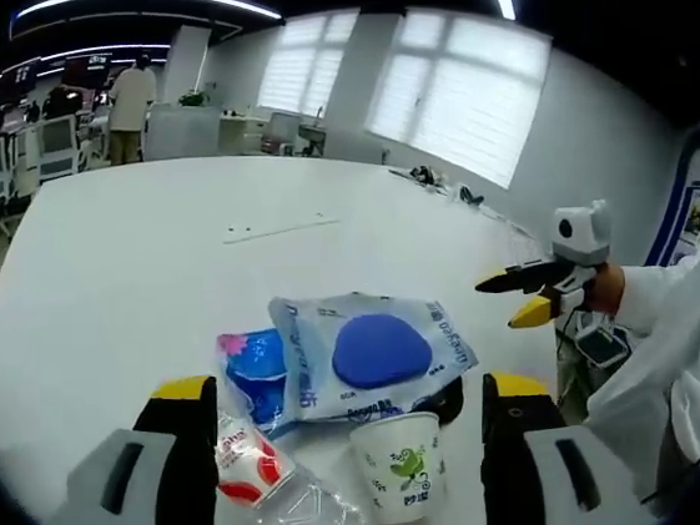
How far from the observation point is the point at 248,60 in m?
3.687

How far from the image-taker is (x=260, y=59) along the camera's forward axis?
3.517m

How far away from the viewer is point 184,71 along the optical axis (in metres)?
3.526

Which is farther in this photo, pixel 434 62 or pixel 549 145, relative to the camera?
pixel 434 62

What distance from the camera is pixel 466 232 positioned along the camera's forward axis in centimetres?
88.0

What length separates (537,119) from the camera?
1.661 m

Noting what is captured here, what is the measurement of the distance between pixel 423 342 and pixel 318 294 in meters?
0.157

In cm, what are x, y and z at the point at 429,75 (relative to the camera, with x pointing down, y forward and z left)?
(-194.5, 214.0, -83.0)

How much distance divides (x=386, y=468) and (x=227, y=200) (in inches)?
22.64

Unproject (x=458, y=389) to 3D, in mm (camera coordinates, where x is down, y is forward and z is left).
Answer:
(148, 263, -127)

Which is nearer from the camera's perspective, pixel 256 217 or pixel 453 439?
pixel 453 439

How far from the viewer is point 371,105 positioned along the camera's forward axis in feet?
8.612

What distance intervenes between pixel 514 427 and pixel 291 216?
0.550 metres

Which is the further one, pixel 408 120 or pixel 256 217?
pixel 408 120

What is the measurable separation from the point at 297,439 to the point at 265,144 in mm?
3146

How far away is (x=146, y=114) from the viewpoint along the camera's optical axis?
1.581 m

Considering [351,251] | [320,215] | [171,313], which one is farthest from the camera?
[320,215]

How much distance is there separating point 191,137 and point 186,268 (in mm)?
1335

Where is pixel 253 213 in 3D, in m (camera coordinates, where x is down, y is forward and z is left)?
(-0.101, 0.513, 0.198)

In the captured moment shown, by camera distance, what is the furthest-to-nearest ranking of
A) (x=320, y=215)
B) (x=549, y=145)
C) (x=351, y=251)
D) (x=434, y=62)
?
1. (x=434, y=62)
2. (x=549, y=145)
3. (x=320, y=215)
4. (x=351, y=251)

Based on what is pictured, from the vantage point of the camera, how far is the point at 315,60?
2905 millimetres

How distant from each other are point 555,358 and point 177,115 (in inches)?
73.44

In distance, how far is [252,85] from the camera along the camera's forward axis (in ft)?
12.320
